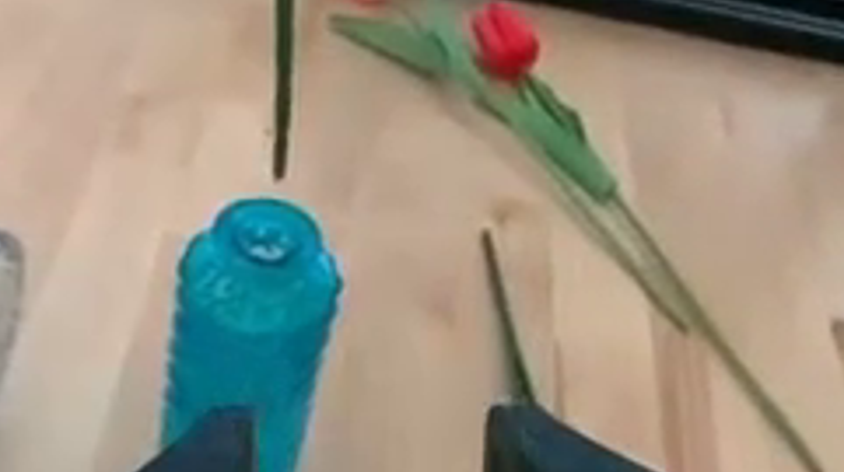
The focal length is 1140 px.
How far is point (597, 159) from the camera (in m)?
0.631
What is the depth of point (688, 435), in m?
0.505
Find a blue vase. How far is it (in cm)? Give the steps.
Position in the image: (253, 291)
Edges: (173, 336), (316, 371)
Apparent size = √((316 - 173)² + (371 - 336)²) = 147 px
Real size ≈ 4.8 cm
Distance = focal length × real size / apparent size = 1140 × 4.8 / 147 = 37.2 cm
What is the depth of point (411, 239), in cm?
57.7
